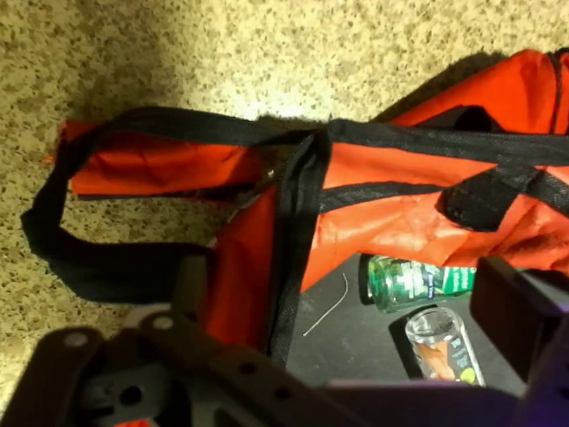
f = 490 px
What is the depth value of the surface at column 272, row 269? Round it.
9 inches or so.

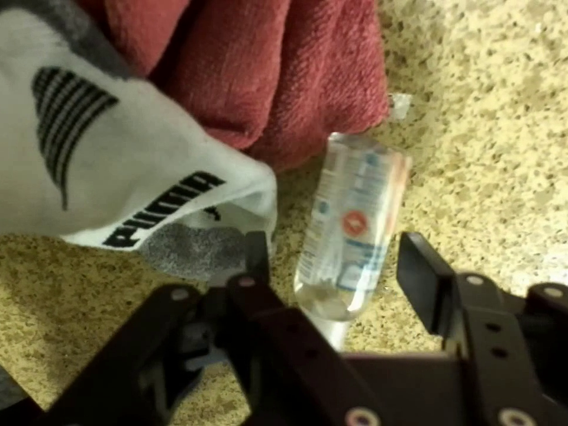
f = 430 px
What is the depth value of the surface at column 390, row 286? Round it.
9 inches or so.

